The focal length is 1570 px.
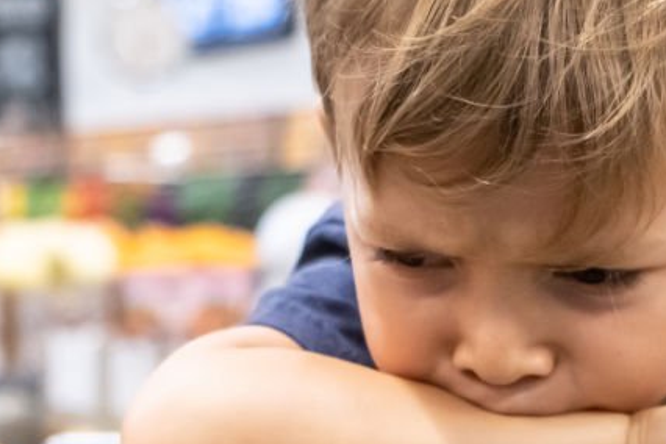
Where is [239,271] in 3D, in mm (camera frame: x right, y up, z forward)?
(-212, -114, 3647)

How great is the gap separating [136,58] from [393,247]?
254 inches

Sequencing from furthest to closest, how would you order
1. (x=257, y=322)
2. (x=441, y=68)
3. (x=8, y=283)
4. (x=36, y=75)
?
(x=36, y=75), (x=8, y=283), (x=257, y=322), (x=441, y=68)

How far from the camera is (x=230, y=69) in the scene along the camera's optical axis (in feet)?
30.6

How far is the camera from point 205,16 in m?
9.04

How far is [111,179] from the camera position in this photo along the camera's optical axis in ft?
16.7

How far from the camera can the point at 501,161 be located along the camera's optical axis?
843 millimetres

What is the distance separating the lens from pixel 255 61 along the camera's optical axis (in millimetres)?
9117

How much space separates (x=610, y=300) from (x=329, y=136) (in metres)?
0.23

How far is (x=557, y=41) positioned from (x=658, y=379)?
9.1 inches

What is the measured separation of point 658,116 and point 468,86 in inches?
4.3

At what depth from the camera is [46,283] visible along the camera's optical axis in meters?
4.23

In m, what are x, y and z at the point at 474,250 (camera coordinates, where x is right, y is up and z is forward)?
(0.08, -0.02, 0.87)

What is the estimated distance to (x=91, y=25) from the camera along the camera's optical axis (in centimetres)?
1051

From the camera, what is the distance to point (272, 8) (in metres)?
8.60

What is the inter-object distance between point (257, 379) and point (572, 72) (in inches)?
9.3

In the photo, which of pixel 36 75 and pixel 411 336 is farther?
pixel 36 75

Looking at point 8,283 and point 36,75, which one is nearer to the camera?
point 8,283

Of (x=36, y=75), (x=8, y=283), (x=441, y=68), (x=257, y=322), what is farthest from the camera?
(x=36, y=75)

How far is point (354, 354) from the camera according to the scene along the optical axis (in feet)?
3.51

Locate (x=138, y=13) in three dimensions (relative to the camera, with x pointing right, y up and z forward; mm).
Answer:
(-886, 956, 7435)

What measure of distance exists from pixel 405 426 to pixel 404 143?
155mm

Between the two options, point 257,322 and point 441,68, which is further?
point 257,322
